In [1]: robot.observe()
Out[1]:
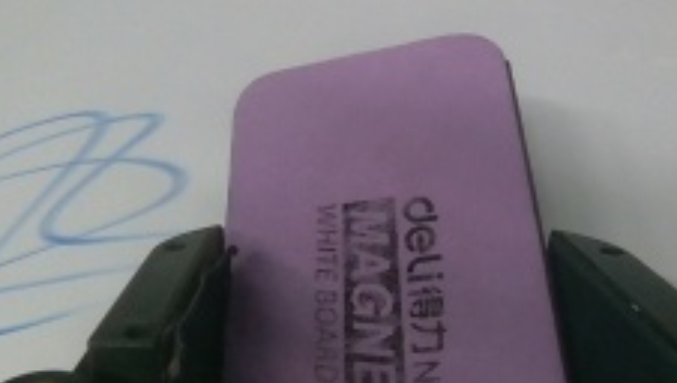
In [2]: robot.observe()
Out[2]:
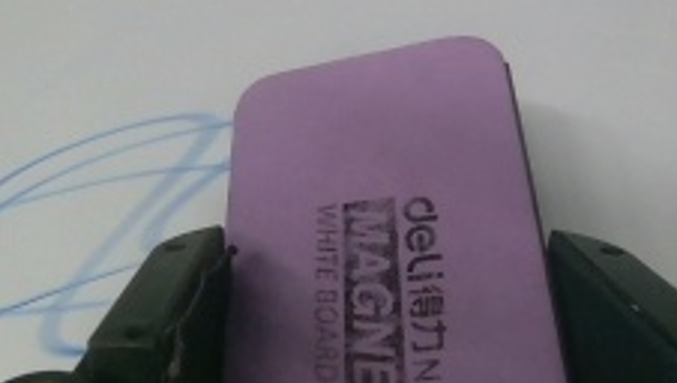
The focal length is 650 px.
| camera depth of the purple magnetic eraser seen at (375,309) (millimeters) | 84 |
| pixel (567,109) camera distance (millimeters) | 141 |
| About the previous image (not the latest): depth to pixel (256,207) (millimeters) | 97 |
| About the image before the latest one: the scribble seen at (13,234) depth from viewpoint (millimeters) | 160 |
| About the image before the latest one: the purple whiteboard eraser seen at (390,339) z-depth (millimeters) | 82 |
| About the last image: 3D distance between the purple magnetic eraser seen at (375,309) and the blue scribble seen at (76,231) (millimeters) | 100 |
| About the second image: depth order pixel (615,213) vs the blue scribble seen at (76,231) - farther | blue scribble seen at (76,231) |
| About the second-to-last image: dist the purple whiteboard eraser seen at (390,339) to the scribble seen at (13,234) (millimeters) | 118 |
